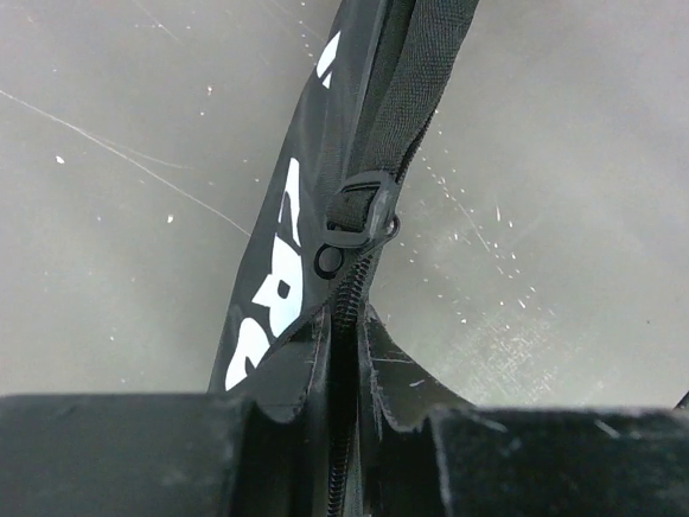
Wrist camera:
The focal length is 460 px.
- Tell me the distance from the camera to the point at (605, 178).
- around 13.0 inches
- How far does the camera sit from the point at (554, 229)?
- around 12.6 inches
- How far off is the point at (153, 133) from whoever took this picture?
- around 12.7 inches
- The point at (553, 240) is how far from the point at (605, 178)?
- around 2.5 inches
- please estimate depth for the point at (598, 383)
- around 11.8 inches
- From the camera, how far is the point at (521, 278)?
- around 12.3 inches
- What depth does the camera see the point at (413, 212) at?
- around 12.5 inches
